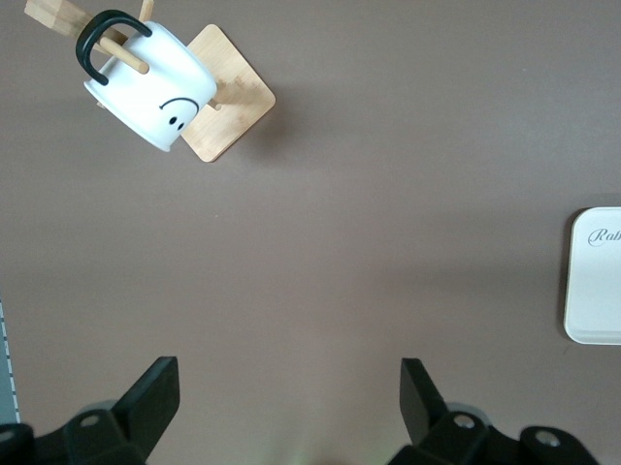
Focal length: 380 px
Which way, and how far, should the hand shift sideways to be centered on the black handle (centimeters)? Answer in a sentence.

I'd say 15.4 cm left.

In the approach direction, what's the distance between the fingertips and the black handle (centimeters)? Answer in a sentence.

It's 15.3 cm.

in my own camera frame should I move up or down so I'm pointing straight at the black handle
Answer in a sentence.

The gripper should go up.

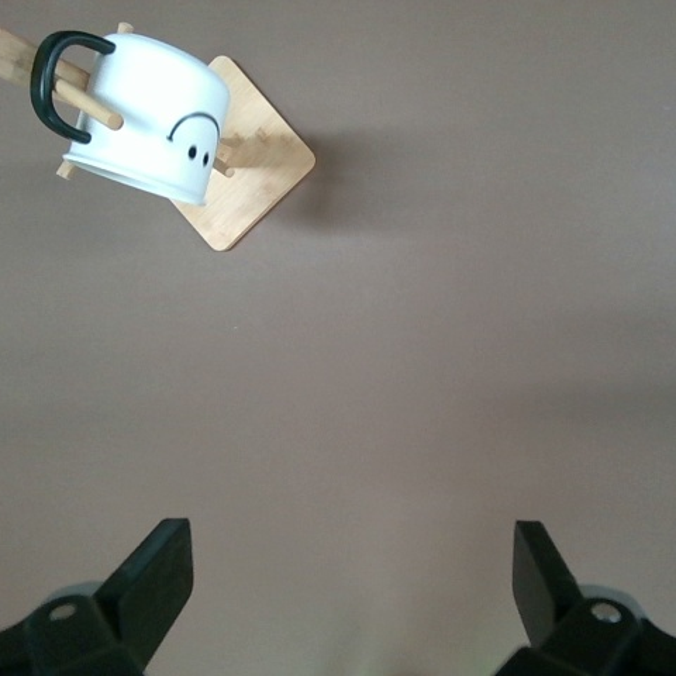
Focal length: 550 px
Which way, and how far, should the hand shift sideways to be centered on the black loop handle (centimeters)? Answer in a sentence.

I'd say 18.6 cm left.

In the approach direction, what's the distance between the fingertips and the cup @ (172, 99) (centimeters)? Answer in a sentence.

It's 19.9 cm.

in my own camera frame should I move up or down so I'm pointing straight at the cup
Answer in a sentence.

The gripper should go up.

